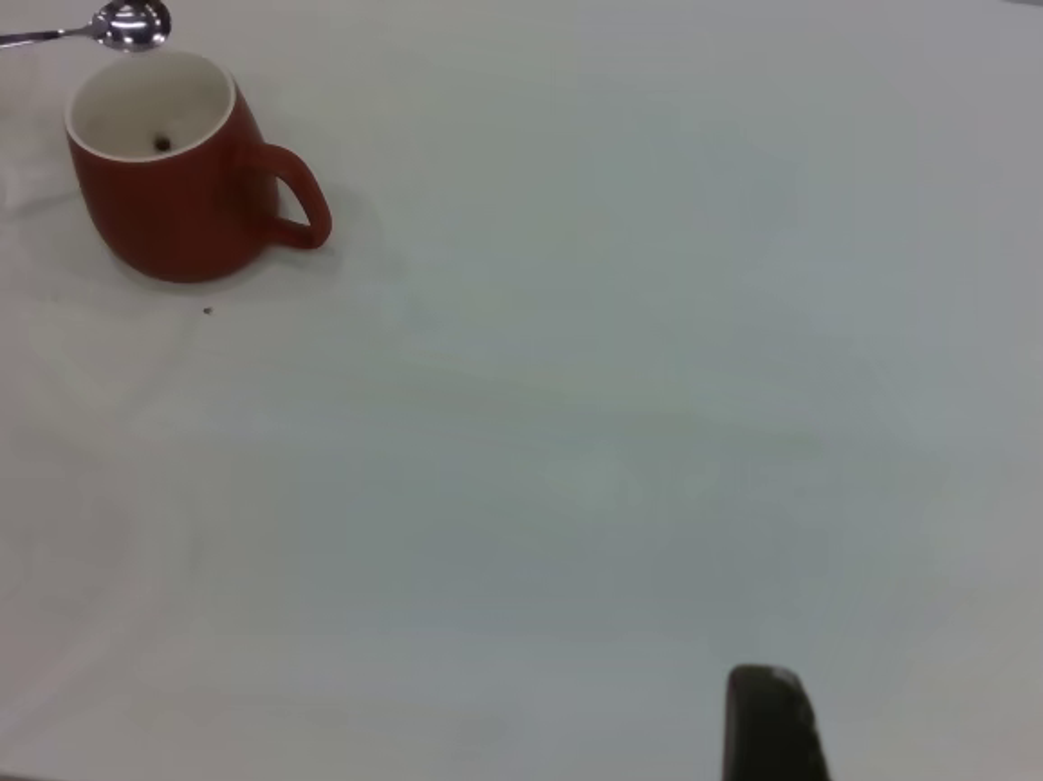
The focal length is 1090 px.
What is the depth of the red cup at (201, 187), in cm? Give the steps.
Physical span ≈ 11.1 cm
Edges: (160, 51), (227, 273)
Span in pixels = √((227 − 160)² + (273 − 51)²) = 232 px
Distance from the camera = focal length × physical span / span in pixels = 1090 × 11.1 / 232 = 52.2 cm
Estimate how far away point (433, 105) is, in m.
0.66
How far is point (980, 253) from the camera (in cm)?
60.6
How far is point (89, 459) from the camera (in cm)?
53.2
